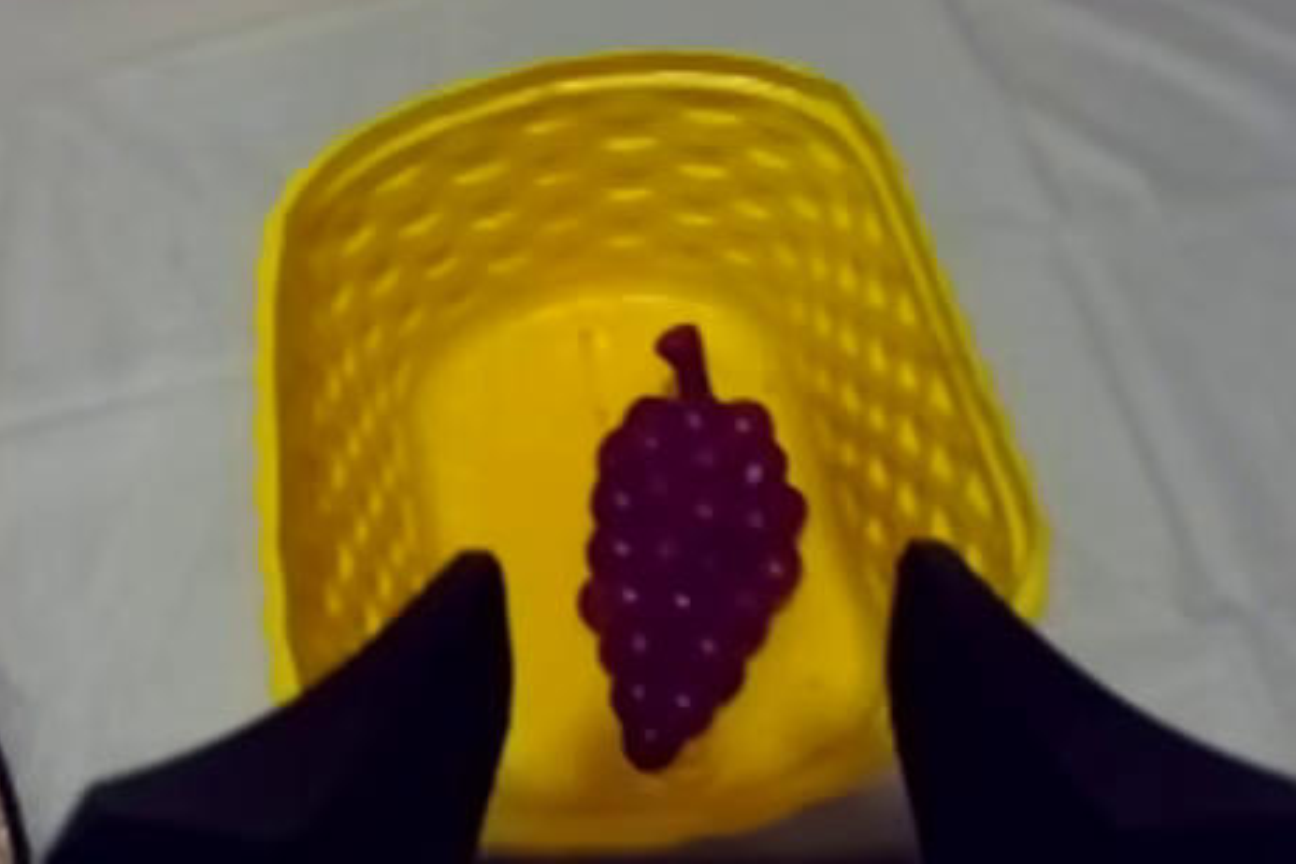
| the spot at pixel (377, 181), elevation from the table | 0.087 meters |
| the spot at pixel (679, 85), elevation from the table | 0.091 meters |
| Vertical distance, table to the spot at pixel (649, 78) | 0.094 meters |
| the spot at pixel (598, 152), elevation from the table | 0.067 meters |
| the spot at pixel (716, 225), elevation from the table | 0.033 meters |
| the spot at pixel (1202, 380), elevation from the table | 0.000 meters |
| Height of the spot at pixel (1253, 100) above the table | 0.000 meters |
